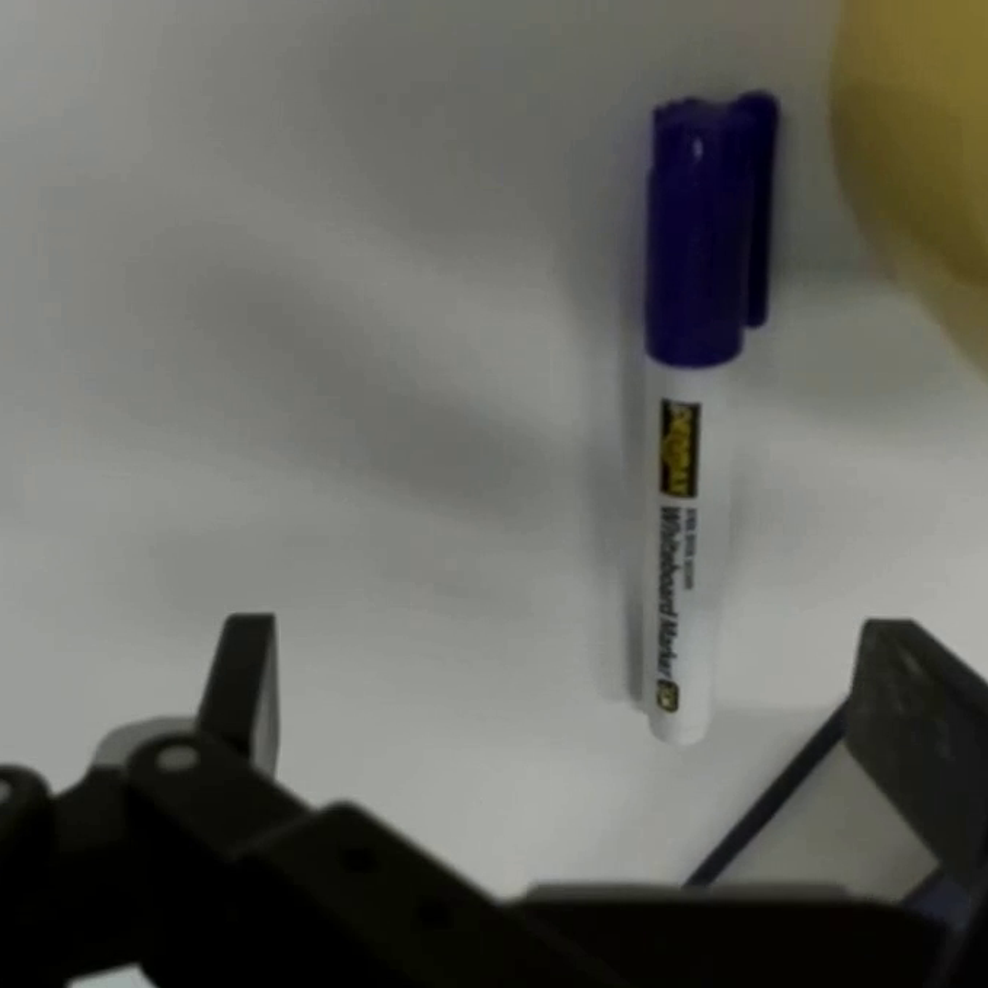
Input: Work out how far the blue cap at (716, 140) is from the camera's viewpoint. Reply in plain English.
Output: 15.1 cm, roughly.
Input: What does the blue cap at (716, 140) measure lengthwise? Reply in plain English.
Output: Best guess, 3.8 cm.
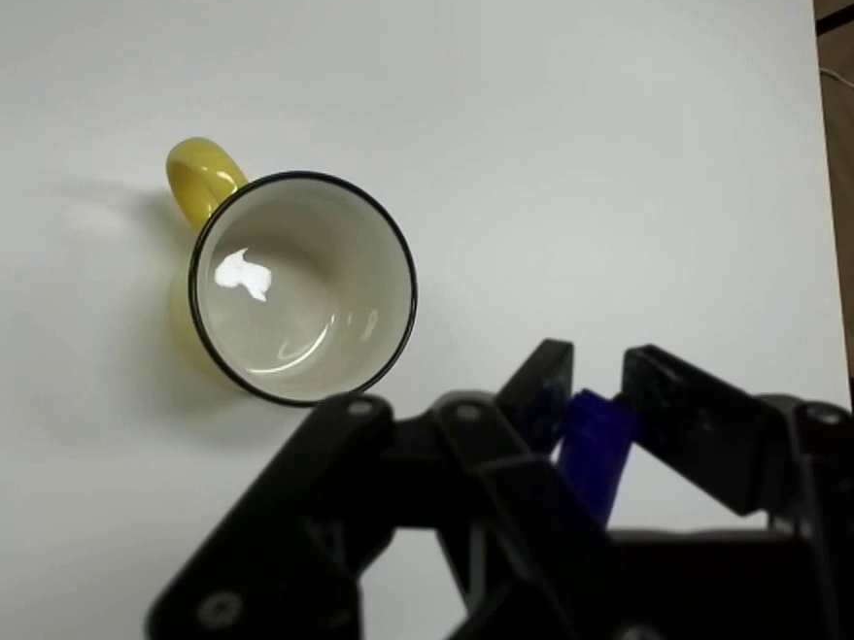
Input: Work out how far the mug at (294, 284) is from the camera's viewpoint. Reply in plain English.
Output: 37.1 cm, roughly.
